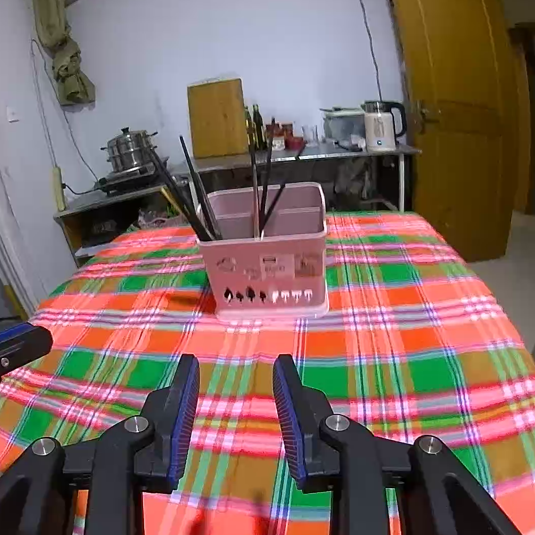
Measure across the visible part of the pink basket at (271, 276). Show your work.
Actual size ≈ 14.1 cm
Edges: (201, 254), (324, 248)
Size in pixels = √((324 - 201)² + (254 - 248)²) = 123 px
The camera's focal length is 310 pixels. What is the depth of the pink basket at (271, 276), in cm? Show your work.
Depth = focal length × actual size / size in pixels = 310 × 14.1 / 123 = 35.5 cm
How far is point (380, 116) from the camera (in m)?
1.142
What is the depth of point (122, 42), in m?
1.360
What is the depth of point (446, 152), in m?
1.259
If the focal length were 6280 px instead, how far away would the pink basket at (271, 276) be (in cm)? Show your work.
Depth = focal length × actual size / size in pixels = 6280 × 14.1 / 123 = 719.9 cm
